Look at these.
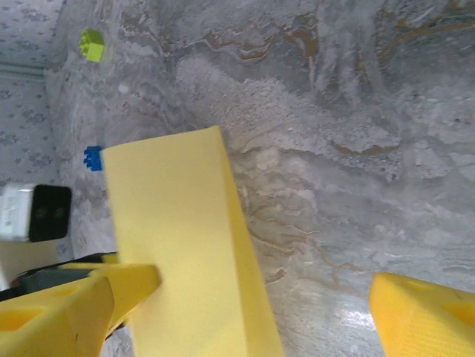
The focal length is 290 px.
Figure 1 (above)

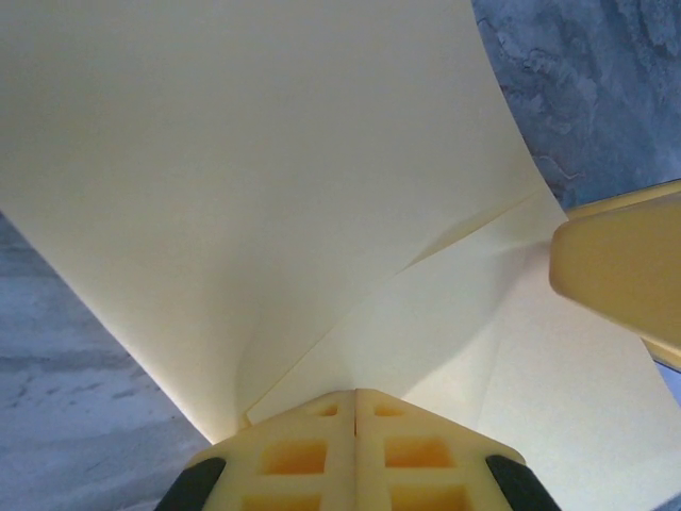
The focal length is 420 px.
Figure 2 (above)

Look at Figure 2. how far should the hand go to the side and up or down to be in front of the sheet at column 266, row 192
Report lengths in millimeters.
left: 15 millimetres and up: 50 millimetres

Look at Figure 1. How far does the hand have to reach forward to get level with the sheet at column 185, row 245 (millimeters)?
approx. 79 millimetres

